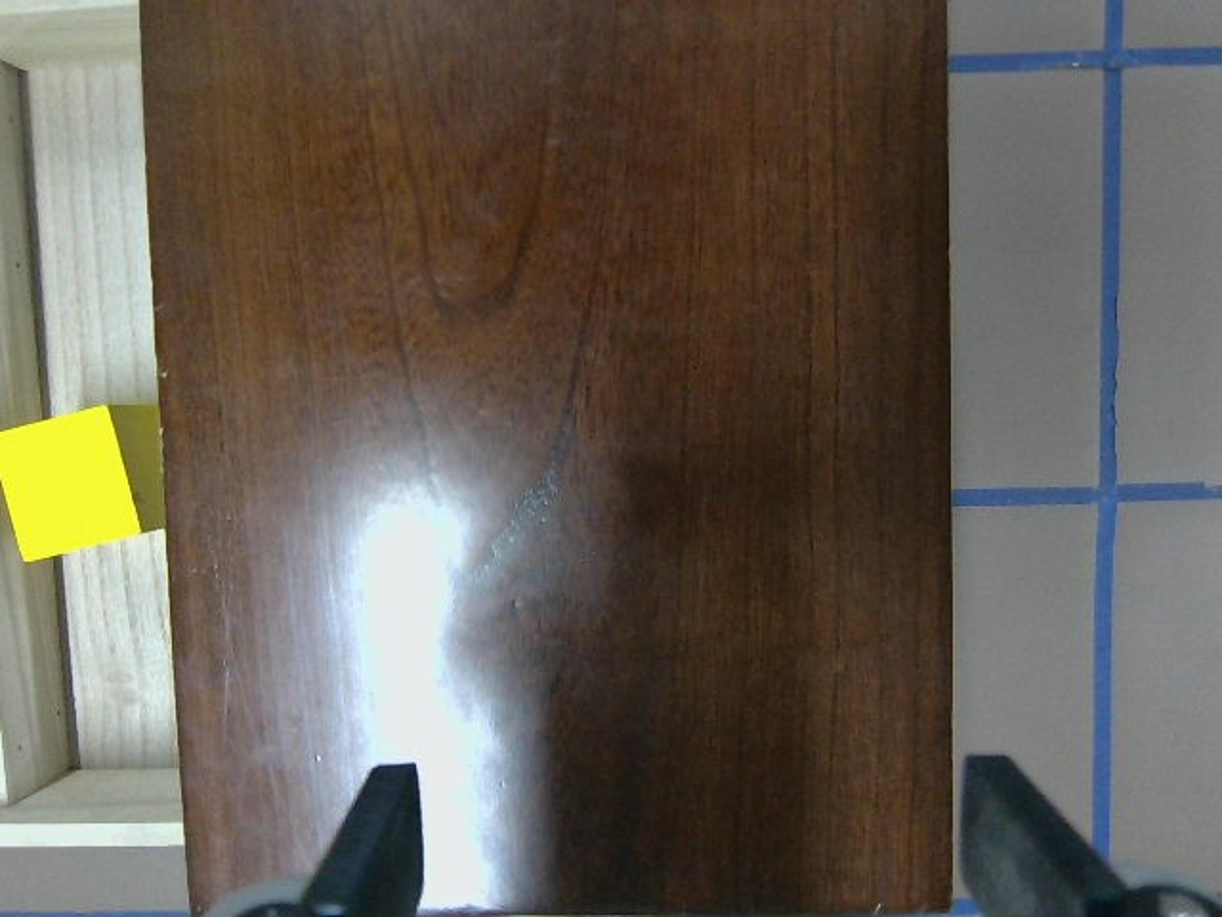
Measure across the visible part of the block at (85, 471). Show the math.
Physical size ≈ 4.9 cm
Endpoints: (71, 415), (103, 541)
Size in pixels = √((103 − 71)² + (541 − 415)²) = 130 px
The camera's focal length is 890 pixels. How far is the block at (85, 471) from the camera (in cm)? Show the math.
Depth = focal length × physical size ÷ size in pixels = 890 × 4.9 ÷ 130 = 33.5 cm
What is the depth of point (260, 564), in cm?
29.4
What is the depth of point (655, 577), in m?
0.292
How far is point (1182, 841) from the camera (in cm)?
51.3
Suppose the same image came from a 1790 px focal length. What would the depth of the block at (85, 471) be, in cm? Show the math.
Depth = focal length × physical size ÷ size in pixels = 1790 × 4.9 ÷ 130 = 67.5 cm
